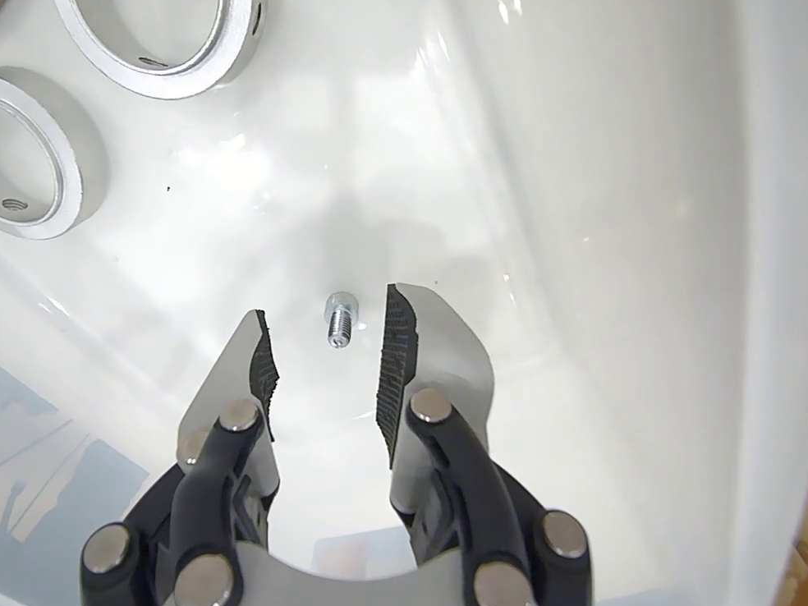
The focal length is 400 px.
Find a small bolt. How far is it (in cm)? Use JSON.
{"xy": [338, 323], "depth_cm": 14.5}
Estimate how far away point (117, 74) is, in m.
0.096
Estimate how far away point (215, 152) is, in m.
0.119
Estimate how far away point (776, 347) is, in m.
0.117
